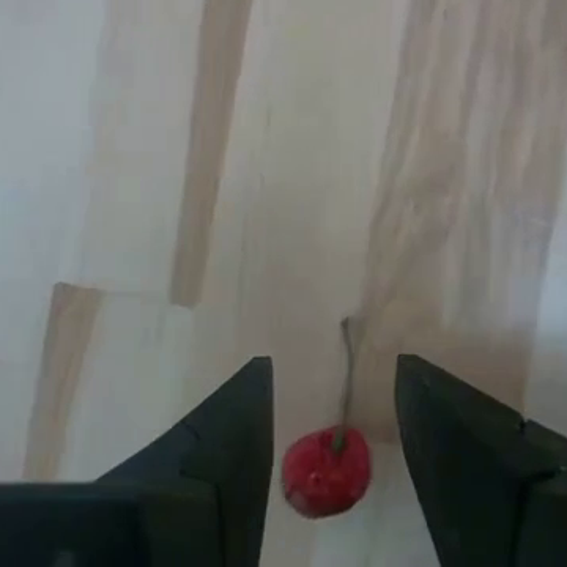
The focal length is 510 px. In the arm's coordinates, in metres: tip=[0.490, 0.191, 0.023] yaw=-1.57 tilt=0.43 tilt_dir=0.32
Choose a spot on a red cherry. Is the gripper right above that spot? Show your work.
Red cherry: at (326, 470)
Going straight down, the gripper lands at: (341, 361)
Error right in the image ~ -0.003 m
Error up in the image ~ -0.024 m
Image right, in the arm's axes = (cos(yaw), sin(yaw)) = (cos(-1.57), sin(-1.57)) = (0.001, -1.000)
Image up, in the arm's axes = (-sin(yaw), cos(yaw)) = (1.000, 0.001)
Move = error right * image right + error up * image up = -0.003 * (0.001, -1.000) + (-0.024) * (1.000, 0.001) = (-0.024, 0.003) m
Goal = tip + move = (0.490, 0.191) + (-0.024, 0.003) = (0.466, 0.194) m
Length of the move = sqrt((-0.024)**2 + 0.003**2) = 0.024 m
Lined up (within 0.02 m)? 0.024 >= 0.02, so no
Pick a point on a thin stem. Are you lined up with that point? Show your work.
Thin stem: at (348, 375)
Going straight down, the gripper lands at: (341, 361)
Error right in the image ~ 0.002 m
Error up in the image ~ -0.004 m
Image right, in the arm's axes = (cos(yaw), sin(yaw)) = (cos(-1.57), sin(-1.57)) = (0.001, -1.000)
Image up, in the arm's axes = (-sin(yaw), cos(yaw)) = (1.000, 0.001)
Move = error right * image right + error up * image up = 0.002 * (0.001, -1.000) + (-0.004) * (1.000, 0.001) = (-0.004, -0.002) m
Goal = tip + move = (0.490, 0.191) + (-0.004, -0.002) = (0.486, 0.189) m
Length of the move = sqrt((-0.004)**2 + (-0.002)**2) = 0.004 m
Lined up (within 0.02 m)? 0.004 < 0.02, so yes
